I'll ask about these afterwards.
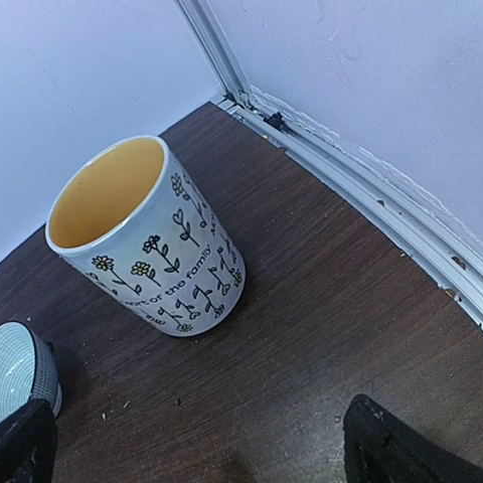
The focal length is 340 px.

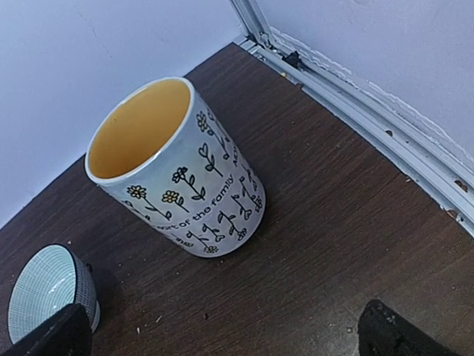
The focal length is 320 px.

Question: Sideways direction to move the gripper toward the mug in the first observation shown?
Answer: Left.

